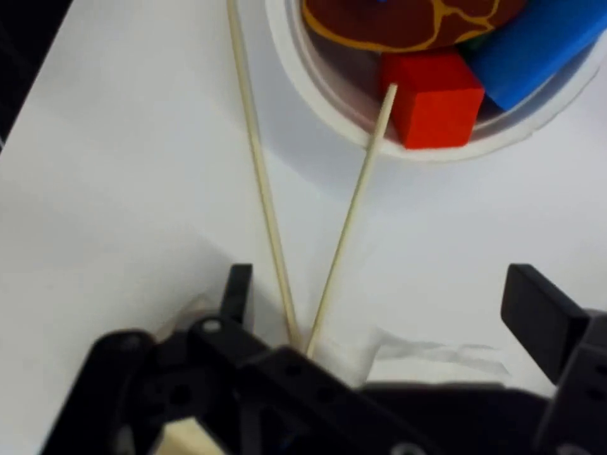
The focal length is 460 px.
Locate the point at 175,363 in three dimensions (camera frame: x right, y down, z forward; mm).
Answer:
(-31, 32, 110)

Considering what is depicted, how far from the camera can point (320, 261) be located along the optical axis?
0.312 meters

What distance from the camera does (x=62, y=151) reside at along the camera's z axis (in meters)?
0.281

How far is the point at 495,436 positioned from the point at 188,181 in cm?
24.1

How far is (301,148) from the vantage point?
0.932 feet

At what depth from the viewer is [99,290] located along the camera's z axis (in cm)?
31.6

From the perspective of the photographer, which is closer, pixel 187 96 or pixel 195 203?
pixel 187 96

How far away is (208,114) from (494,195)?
185 millimetres

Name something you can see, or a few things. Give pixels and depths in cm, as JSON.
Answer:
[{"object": "red cube", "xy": [441, 104], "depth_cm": 22.0}, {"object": "brown-and-yellow slice", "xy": [374, 22], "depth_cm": 23.6}, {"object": "white bowl", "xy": [317, 95], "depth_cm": 22.6}, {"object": "white table", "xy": [102, 222], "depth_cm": 29.8}]

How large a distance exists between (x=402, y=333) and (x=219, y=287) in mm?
134

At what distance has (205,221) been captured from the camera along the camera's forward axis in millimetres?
300

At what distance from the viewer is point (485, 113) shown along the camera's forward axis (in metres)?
0.242

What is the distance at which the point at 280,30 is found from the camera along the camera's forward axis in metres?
0.214

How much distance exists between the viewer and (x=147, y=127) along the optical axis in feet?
0.909

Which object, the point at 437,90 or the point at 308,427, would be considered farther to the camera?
the point at 437,90

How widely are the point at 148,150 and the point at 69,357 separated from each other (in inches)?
6.71

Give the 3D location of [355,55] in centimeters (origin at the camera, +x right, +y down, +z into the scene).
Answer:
(2.8, -9.4, 25.5)

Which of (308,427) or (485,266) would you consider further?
(485,266)
